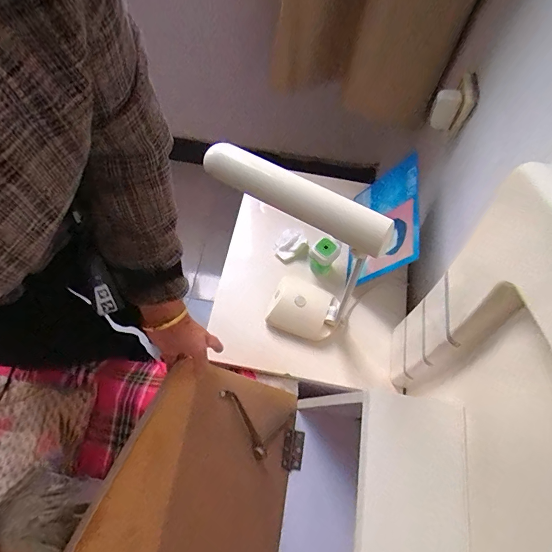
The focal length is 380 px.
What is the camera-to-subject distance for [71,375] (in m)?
0.675

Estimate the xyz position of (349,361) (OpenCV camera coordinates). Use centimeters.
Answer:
(14.3, 16.5, 73.1)

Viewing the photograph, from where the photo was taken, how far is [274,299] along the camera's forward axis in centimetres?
73.7

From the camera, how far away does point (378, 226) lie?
0.450 metres

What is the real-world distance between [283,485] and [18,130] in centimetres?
61.8

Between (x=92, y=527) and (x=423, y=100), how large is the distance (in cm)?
84.5

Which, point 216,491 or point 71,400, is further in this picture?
point 71,400

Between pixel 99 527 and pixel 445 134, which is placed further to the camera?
pixel 445 134

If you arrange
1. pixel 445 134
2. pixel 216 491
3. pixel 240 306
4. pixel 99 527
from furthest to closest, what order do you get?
pixel 240 306
pixel 445 134
pixel 216 491
pixel 99 527

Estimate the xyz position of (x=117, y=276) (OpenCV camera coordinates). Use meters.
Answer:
(-0.182, 0.000, 0.433)

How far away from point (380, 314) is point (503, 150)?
35.1 cm

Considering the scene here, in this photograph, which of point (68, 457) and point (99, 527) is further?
point (68, 457)

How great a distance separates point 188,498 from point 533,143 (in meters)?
0.709

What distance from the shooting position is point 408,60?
72.3 centimetres

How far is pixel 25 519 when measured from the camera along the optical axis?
38.2 centimetres

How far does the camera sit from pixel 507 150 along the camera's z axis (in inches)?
23.05

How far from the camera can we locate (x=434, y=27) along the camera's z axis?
0.619m

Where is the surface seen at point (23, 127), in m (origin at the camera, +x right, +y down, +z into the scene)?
(-0.132, -0.077, 0.197)

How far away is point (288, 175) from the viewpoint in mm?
480

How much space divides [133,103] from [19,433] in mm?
644

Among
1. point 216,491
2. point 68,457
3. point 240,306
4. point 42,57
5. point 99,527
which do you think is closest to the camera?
point 42,57

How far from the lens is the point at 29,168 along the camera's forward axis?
21.2 cm

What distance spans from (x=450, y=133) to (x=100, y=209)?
62.2 centimetres
